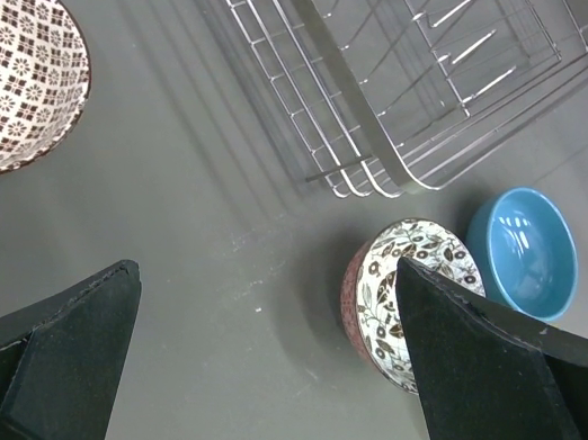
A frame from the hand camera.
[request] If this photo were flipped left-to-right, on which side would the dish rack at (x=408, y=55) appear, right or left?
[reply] Left.
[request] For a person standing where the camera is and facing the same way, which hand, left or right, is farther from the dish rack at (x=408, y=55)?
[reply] Left.
